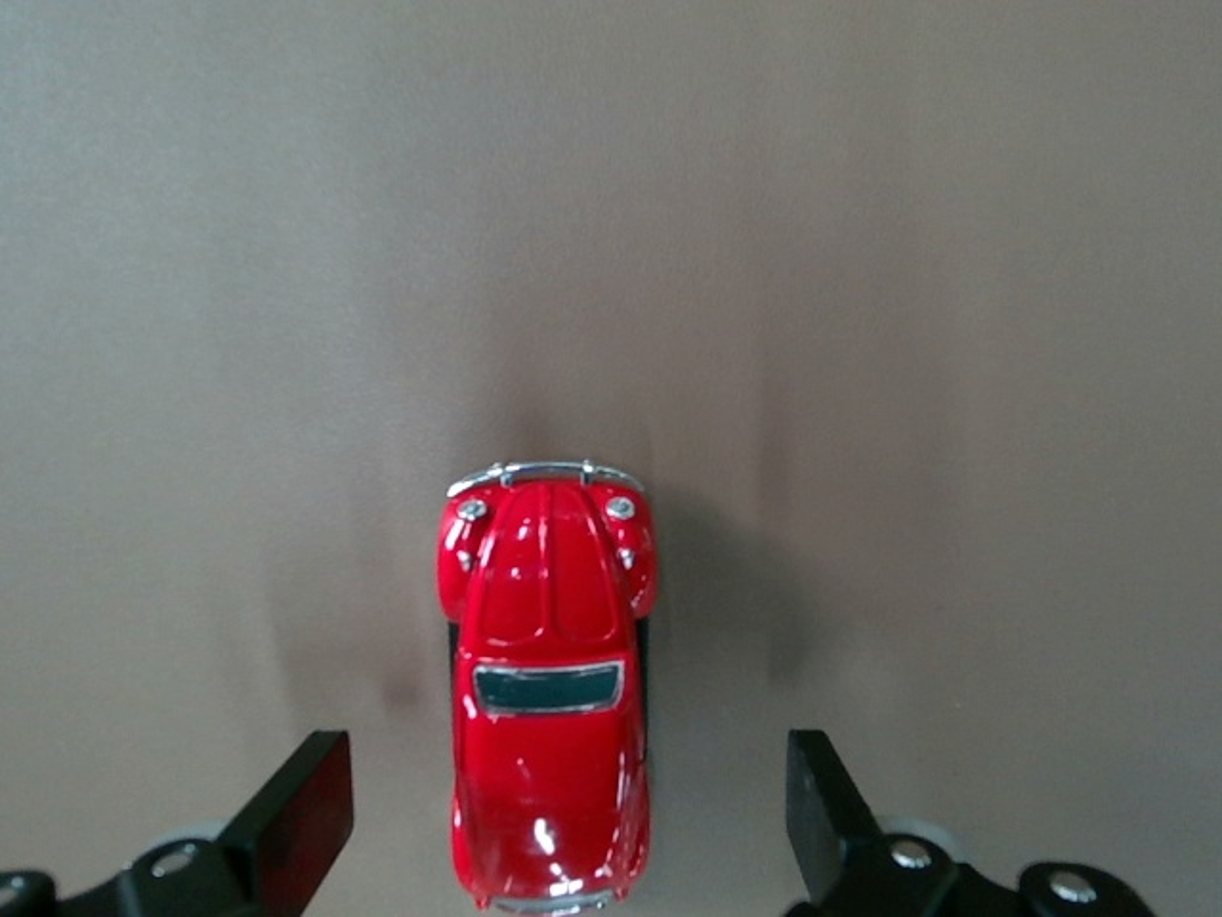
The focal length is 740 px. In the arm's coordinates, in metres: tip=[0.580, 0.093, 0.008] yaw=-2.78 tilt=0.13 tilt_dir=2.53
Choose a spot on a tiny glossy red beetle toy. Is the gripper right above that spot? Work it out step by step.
Tiny glossy red beetle toy: pixel (548, 690)
Going straight down, the gripper lands at: (570, 746)
Gap right in the image ≈ -0.003 m
Gap up in the image ≈ 0.025 m
Image right, in the arm's axes = (cos(yaw), sin(yaw)) = (cos(-2.78), sin(-2.78)) = (-0.935, -0.354)
Image up, in the arm's axes = (-sin(yaw), cos(yaw)) = (0.354, -0.935)
Move = gap right × image right + gap up × image up = -0.003 × (-0.935, -0.354) + 0.025 × (0.354, -0.935) = (0.012, -0.022) m
Goal = tip + move = (0.580, 0.093) + (0.012, -0.022) = (0.592, 0.071) m
Length of the move = √(0.012² + (-0.022)²) = 0.025 m
Lined up (within 0.02 m)? 0.025 ≥ 0.02, so no
